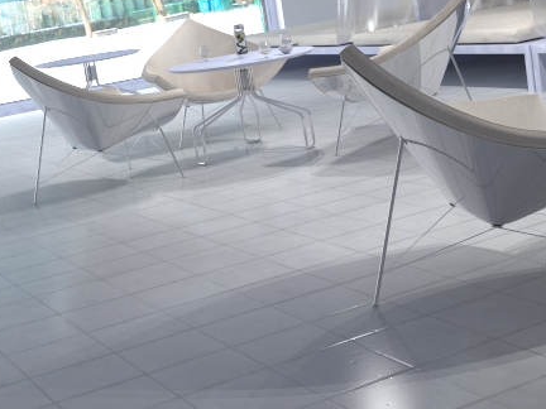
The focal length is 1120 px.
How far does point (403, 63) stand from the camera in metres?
5.48

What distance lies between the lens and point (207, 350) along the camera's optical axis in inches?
122

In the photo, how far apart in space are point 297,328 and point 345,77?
102 inches

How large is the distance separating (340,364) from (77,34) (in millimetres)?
10172

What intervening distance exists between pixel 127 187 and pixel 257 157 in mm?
760

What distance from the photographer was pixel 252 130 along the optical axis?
7.15m

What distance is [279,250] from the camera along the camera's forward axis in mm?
4056

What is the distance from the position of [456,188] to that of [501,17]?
16.9 ft

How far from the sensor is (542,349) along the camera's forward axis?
2746 millimetres

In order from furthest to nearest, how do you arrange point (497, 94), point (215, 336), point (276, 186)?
1. point (497, 94)
2. point (276, 186)
3. point (215, 336)

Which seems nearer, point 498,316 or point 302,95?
point 498,316

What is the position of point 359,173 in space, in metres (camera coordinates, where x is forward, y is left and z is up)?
(5.23, -0.40, 0.15)

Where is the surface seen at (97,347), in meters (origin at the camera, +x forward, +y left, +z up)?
(3.27, 0.51, -0.41)

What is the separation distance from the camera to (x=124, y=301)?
371cm

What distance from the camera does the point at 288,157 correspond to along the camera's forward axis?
5.96 metres

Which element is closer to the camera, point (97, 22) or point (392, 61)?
point (392, 61)

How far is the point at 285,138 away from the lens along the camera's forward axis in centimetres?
663

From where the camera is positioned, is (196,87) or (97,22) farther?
(97,22)

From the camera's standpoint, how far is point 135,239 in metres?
4.59

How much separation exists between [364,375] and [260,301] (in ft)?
2.58

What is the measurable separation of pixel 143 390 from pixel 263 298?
719 millimetres

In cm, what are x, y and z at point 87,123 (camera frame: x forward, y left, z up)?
(561, 93, 41)

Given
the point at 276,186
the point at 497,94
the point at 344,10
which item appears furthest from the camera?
the point at 344,10
